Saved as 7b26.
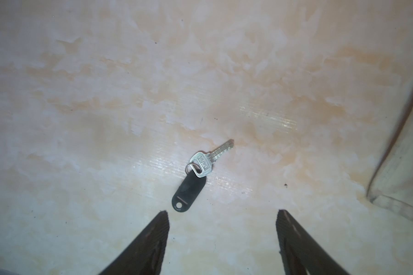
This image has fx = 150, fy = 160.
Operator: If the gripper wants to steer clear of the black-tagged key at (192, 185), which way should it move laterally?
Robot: right
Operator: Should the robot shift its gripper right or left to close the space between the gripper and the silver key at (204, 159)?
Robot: left
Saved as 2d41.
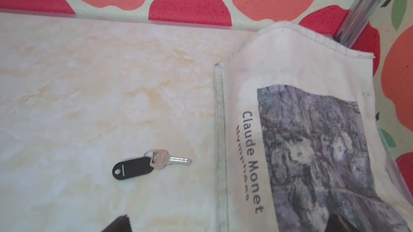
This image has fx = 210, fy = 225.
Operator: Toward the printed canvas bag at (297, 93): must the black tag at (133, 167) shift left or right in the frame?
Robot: right
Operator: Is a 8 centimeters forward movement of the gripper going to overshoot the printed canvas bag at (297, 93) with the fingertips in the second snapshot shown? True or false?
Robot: false
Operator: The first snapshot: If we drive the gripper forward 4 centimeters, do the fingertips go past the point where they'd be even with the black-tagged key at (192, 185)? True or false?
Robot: false
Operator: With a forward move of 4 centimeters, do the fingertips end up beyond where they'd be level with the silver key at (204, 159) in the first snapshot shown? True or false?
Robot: false
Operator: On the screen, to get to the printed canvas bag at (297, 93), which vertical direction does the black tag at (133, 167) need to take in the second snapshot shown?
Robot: up
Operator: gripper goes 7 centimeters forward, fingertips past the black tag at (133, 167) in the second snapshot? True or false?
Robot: false
